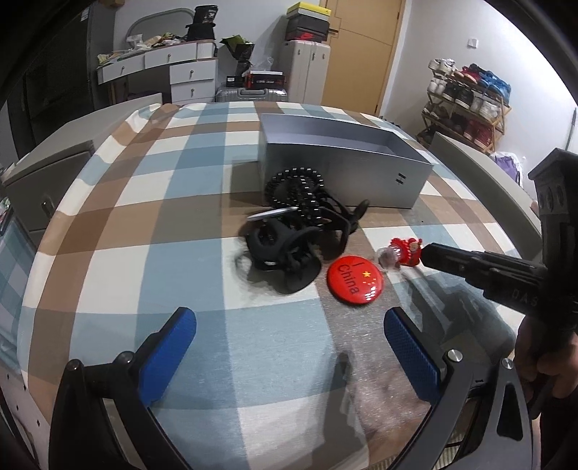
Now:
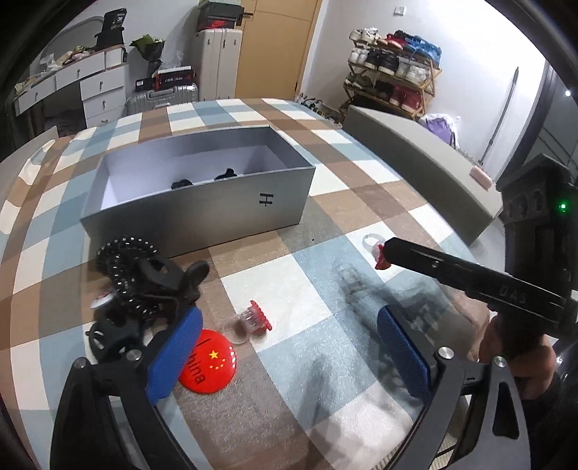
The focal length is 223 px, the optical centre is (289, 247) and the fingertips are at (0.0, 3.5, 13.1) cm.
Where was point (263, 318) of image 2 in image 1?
[406, 253]
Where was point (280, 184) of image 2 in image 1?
[410, 170]
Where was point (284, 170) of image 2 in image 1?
[414, 160]
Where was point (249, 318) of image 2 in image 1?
[395, 250]
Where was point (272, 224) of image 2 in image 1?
[394, 202]
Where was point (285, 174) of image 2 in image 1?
[415, 163]
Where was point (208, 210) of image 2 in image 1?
[359, 173]
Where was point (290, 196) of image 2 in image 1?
[413, 184]
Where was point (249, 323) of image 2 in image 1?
[395, 254]
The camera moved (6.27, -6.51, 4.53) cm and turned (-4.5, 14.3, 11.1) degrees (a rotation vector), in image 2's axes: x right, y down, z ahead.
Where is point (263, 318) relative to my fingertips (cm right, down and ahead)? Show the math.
In image 1: (406, 253)
Lens distortion: noticeable, but triangulation still works here
Corrected for the turn = (406, 253) rotated by (4.5, -14.3, -11.1) degrees = (340, 220)
Disparity in y = 220 - 318 = -98 px
Pixels from centre = 220 - 247 = -27 px
Depth = (focal length · move down - pixels from centre · move ahead) / disparity = (223 · (-6.51) - (-27) · 4.53) / (-98) = (-1451.73 - (-122.31)) / (-98) = -1329.42 / (-98) = 13.6 cm
Right of the camera ≈ -1.7 cm
Down from the camera ≈ 4.5 cm
From the fingertips = (right, down, depth) - fingertips = (-1.7, 4.5, 13.6) - (0.0, 3.5, 13.1) = (-1.7, 1.0, 0.5) cm
Would closing now pinch that exact spot? maybe
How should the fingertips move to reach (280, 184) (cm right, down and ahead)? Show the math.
In image 1: (410, 170)
Lens distortion: too large to triangulate
Estimated depth ≈ 16.5 cm
Right of the camera = (x - centre x) · depth / focal length = (280 - 289) · 16.5 / 223 = -0.7 cm
Down from the camera = (y - centre y) · depth / focal length = (184 - 247) · 16.5 / 223 = -4.7 cm
From the fingertips = (right, down, depth) - fingertips = (-0.7, -4.7, 16.5) - (0.0, 3.5, 13.1) = (-0.7, -8.2, 3.4) cm
Would closing now pinch that exact spot? no
